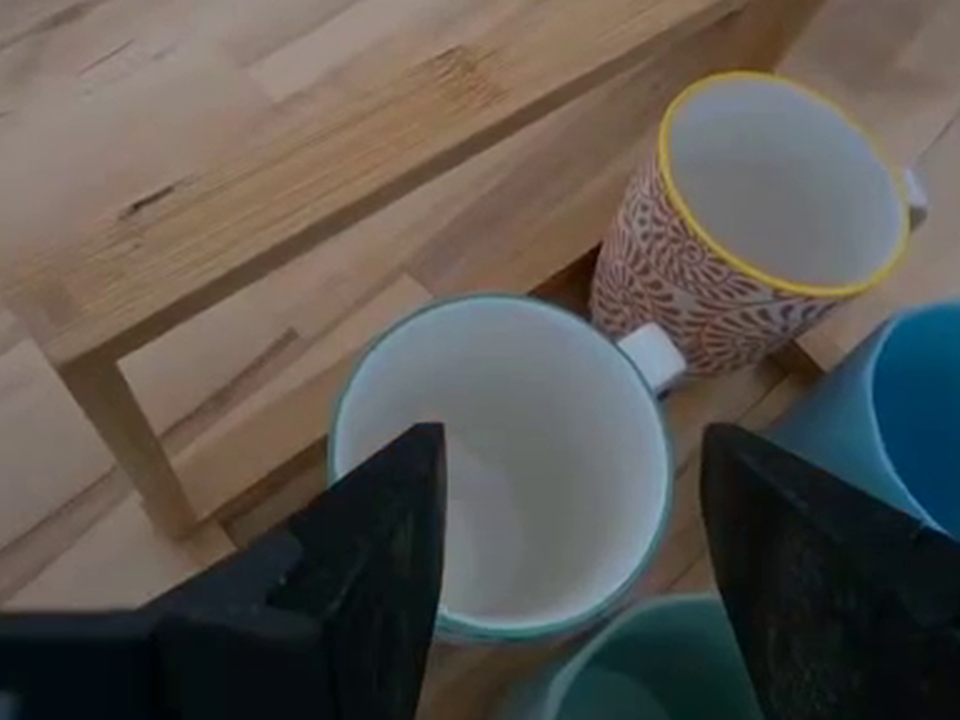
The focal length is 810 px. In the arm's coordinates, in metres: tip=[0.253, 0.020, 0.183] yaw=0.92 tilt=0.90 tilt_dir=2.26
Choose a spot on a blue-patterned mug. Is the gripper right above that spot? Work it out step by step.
Blue-patterned mug: at (496, 458)
Where the gripper would land: (388, 657)
Error right in the picture ≈ 0.013 m
Error up in the picture ≈ 0.040 m
Picture right, in the arm's axes = (cos(yaw), sin(yaw)) = (cos(0.92), sin(0.92)) = (0.606, 0.796)
Picture up, in the arm's axes = (-sin(yaw), cos(yaw)) = (-0.796, 0.606)
Move = error right × picture right + error up × picture up = 0.013 × (0.606, 0.796) + 0.040 × (-0.796, 0.606) = (-0.024, 0.035) m
Goal = tip + move = (0.253, 0.020) + (-0.024, 0.035) = (0.229, 0.055) m
Distance to move = √((-0.024)² + 0.035²) = 0.042 m
Lined up (within 0.02 m)? 0.042 ≥ 0.02, so no
